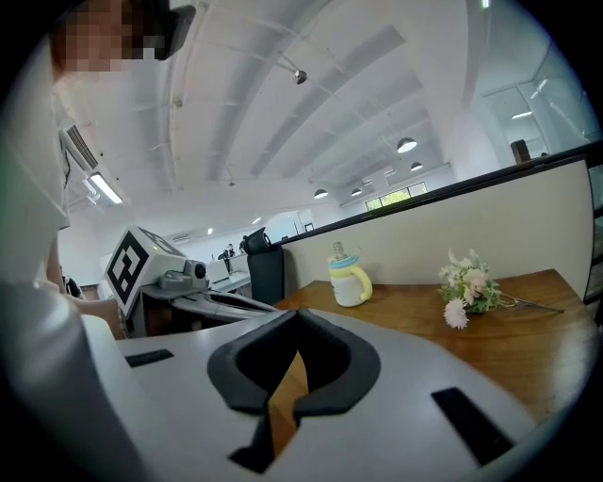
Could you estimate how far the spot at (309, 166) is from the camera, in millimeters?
4653
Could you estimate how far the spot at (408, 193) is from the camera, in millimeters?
4466
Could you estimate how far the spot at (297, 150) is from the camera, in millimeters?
3779
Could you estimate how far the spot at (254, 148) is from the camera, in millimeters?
3236
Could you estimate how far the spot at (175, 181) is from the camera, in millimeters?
2736
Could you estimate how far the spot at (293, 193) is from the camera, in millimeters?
5081
